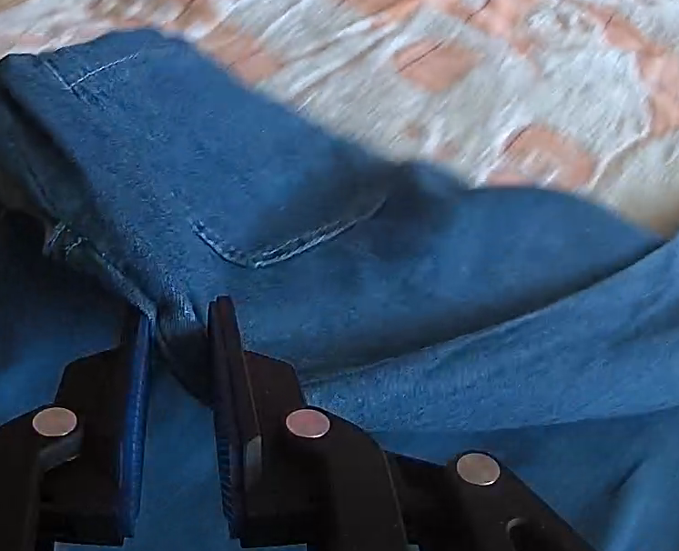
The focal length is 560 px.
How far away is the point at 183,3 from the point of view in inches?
13.79

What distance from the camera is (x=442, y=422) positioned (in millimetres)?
184

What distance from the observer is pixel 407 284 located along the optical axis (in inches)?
7.74

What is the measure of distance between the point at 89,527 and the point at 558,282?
18.6 cm

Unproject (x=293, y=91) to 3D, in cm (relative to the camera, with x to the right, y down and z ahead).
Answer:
(-2.3, -10.1, 29.5)

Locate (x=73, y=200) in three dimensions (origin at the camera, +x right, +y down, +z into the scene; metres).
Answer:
(-0.070, -0.019, 0.135)

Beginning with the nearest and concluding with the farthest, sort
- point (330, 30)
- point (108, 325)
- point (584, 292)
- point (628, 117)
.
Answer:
point (108, 325) < point (584, 292) < point (628, 117) < point (330, 30)

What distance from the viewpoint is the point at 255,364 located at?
9.6 cm

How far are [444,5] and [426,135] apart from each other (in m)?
0.133

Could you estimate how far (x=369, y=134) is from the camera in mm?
276

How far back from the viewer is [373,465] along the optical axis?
7.3 cm

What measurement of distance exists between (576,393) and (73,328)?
18.0 cm

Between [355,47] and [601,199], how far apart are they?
170 mm

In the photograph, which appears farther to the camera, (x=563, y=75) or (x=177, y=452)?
(x=563, y=75)

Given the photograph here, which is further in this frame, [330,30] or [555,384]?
[330,30]

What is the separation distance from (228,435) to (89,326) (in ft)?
0.385

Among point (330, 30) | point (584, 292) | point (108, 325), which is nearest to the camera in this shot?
point (108, 325)

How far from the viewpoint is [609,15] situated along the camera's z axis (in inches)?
13.85

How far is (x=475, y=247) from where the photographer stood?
0.685 ft

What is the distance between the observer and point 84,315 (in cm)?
17.6

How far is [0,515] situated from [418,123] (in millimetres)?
265

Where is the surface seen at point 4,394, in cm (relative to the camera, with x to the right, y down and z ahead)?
(-10.9, 4.5, 16.2)

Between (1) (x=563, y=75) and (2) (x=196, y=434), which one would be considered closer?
(2) (x=196, y=434)
